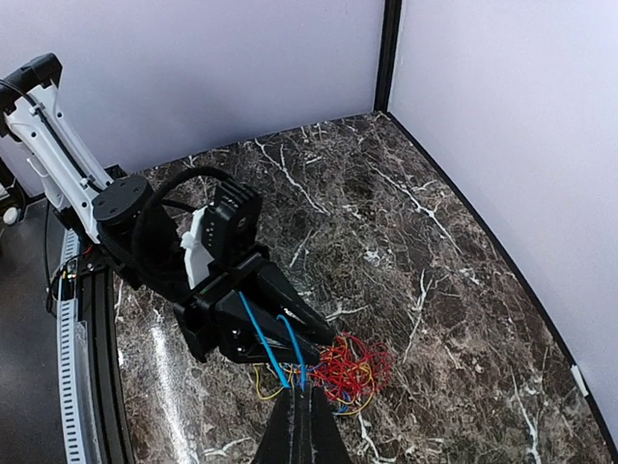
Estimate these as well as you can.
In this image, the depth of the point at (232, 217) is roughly twenty centimetres.
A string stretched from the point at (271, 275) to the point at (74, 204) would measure twenty-two centimetres.
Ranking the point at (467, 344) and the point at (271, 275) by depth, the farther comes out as the point at (467, 344).
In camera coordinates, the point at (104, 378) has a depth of forty-three centimetres.
